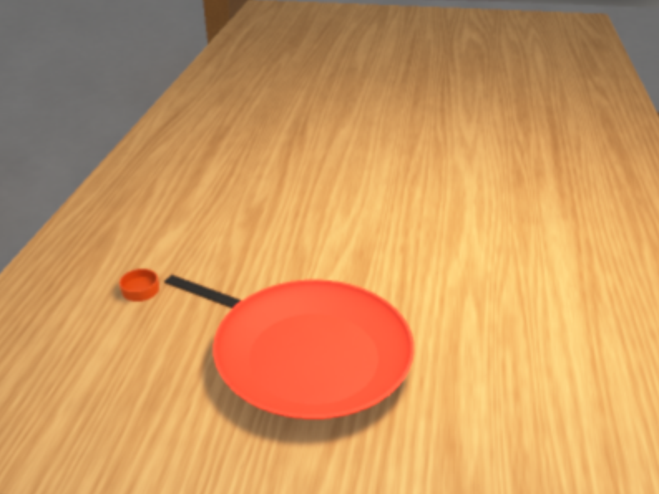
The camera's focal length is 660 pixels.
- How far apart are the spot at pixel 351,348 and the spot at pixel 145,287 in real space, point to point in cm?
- 29.6 cm.
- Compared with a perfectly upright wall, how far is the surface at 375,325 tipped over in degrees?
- 64°.
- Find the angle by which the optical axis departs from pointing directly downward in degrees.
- 55°.
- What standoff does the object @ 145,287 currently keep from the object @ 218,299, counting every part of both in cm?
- 0.7 cm.
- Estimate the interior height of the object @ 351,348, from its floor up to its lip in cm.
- 2.5 cm.
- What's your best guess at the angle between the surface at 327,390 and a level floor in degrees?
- 0°.
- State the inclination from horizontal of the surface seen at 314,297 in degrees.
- 31°.
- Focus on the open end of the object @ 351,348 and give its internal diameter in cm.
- 22.3 cm.
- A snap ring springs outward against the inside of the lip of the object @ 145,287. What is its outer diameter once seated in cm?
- 4.7 cm.
